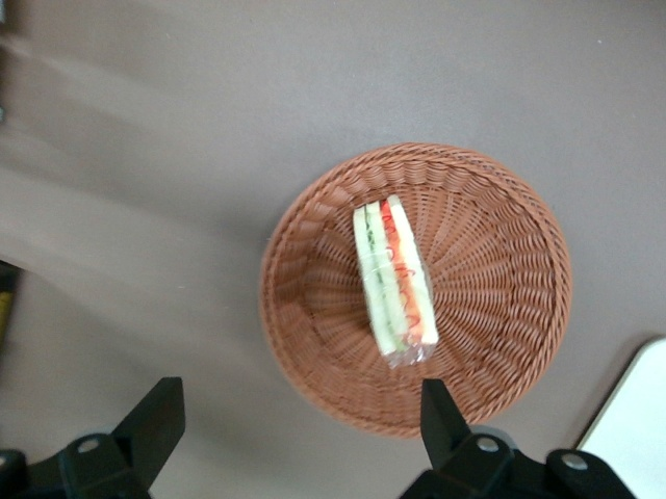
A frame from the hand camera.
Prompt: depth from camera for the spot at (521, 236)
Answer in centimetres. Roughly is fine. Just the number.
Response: 39

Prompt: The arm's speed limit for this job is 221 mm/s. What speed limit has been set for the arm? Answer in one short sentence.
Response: The arm's speed limit is 221 mm/s.

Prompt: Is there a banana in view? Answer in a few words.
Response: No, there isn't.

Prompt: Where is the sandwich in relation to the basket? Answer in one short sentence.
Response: The sandwich is in the wicker basket.

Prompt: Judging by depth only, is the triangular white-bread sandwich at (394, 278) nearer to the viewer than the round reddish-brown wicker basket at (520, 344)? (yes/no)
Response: yes

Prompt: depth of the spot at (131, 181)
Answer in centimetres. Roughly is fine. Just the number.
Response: 42

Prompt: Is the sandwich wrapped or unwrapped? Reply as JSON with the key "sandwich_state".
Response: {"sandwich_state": "wrapped"}

